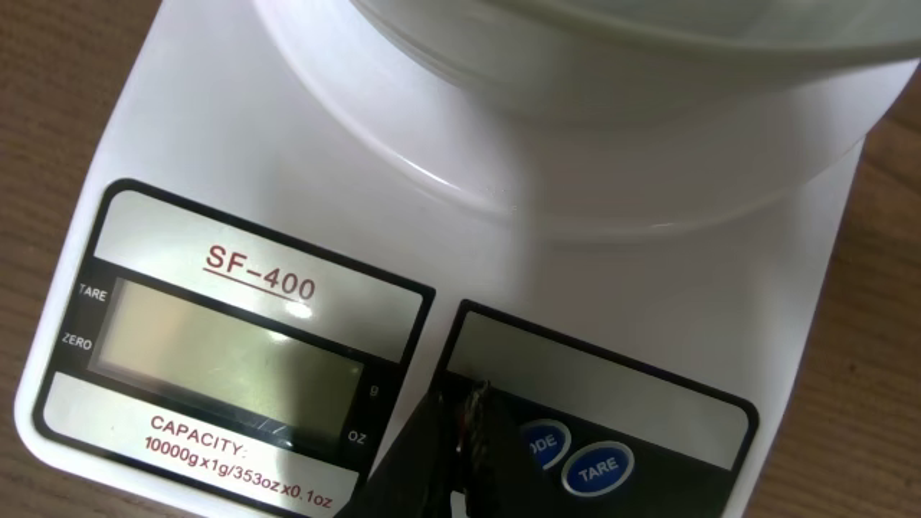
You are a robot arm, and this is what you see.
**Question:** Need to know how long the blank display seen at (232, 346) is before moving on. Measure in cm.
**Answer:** Approximately 5.2cm.

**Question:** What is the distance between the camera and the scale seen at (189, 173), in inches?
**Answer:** I'd say 3.6in.

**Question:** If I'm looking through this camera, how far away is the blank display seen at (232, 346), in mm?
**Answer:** 94mm or so.

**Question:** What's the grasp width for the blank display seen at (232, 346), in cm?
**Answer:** Probably around 1.7cm.

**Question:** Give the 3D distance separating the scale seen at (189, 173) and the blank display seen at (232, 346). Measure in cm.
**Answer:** ~3.6cm

